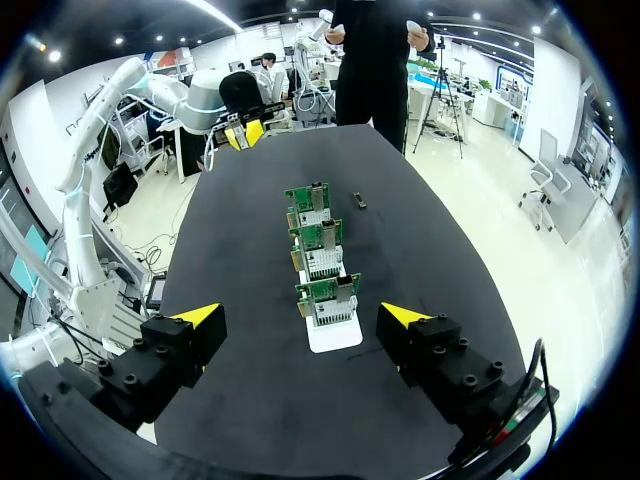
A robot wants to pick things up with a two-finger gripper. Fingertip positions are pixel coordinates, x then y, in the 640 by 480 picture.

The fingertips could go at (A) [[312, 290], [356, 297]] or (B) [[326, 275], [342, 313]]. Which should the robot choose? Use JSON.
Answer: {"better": "B", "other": "finger_hits_object"}

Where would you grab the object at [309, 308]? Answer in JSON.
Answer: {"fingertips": [[292, 294], [364, 298]]}

